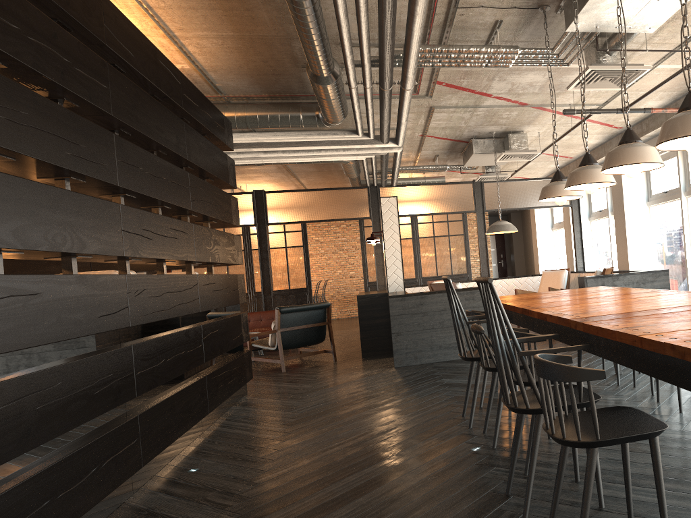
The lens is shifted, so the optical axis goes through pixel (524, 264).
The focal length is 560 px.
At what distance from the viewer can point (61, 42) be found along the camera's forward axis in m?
2.61

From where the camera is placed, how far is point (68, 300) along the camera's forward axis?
2487 mm

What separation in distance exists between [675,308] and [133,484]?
3.06 m

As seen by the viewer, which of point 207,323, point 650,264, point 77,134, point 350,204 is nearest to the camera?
point 77,134

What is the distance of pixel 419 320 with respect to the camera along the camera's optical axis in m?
6.48

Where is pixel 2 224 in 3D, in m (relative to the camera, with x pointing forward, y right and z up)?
(2.09, -1.94, 0.15)

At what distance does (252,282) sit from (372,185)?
308cm

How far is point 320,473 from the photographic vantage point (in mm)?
3139

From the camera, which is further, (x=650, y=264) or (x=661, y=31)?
(x=650, y=264)

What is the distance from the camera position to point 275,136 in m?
6.36

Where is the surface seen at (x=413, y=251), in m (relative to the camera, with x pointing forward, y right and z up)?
(11.63, -2.29, 0.28)

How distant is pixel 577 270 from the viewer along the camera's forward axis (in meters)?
11.4

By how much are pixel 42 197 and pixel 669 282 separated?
629 cm

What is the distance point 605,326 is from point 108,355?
2465 mm

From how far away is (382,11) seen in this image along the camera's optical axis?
11.5 feet

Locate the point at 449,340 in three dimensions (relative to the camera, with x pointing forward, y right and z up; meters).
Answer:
(6.56, -0.87, -0.88)

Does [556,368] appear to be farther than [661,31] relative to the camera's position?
No

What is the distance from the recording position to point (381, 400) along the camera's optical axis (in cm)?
479

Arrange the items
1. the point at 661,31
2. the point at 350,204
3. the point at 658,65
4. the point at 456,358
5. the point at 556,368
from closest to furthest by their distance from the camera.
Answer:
the point at 556,368
the point at 661,31
the point at 658,65
the point at 456,358
the point at 350,204

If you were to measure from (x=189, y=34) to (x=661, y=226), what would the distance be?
7035 millimetres

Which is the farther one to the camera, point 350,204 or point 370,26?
point 350,204

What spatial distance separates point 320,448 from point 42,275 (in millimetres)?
1840

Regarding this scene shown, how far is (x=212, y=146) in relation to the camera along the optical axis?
195 inches
